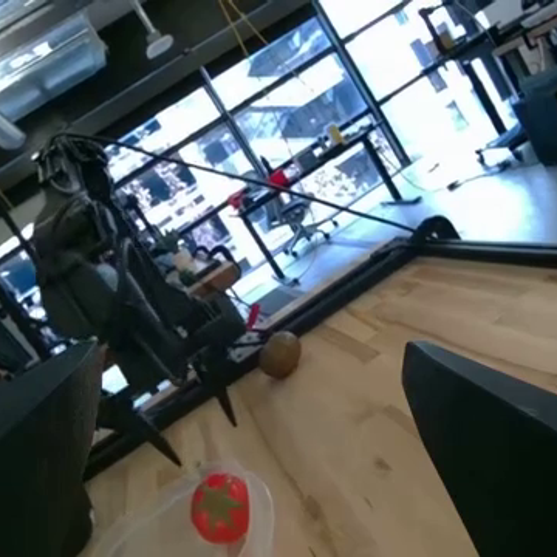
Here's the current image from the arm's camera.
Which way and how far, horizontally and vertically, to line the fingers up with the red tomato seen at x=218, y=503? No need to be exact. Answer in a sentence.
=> The offset is 1 centimetre to the left and 26 centimetres down.
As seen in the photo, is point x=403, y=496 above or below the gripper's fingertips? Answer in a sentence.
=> In the photo, point x=403, y=496 is below the gripper's fingertips.
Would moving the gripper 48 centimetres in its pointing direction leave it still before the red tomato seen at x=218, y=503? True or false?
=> false
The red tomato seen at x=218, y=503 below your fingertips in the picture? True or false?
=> True.
